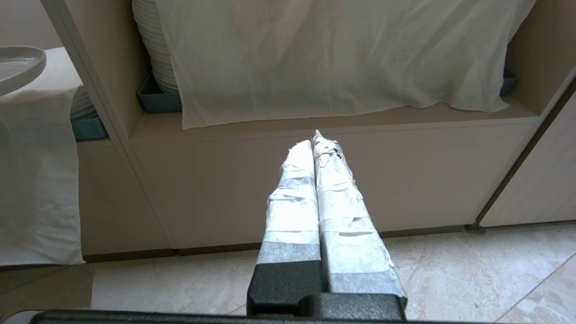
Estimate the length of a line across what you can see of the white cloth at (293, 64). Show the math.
Physical span ≈ 63.6 cm
Edges: (172, 64), (503, 64)
Span in pixels = 503 − 172 = 331 px
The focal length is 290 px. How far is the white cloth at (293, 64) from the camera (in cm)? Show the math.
Distance = focal length × physical span / span in pixels = 290 × 63.6 / 331 = 55.7 cm
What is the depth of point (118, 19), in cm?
51.3
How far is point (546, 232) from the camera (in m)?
0.85
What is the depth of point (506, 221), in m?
0.80
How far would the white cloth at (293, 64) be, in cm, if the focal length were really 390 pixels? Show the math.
Distance = focal length × physical span / span in pixels = 390 × 63.6 / 331 = 74.9 cm
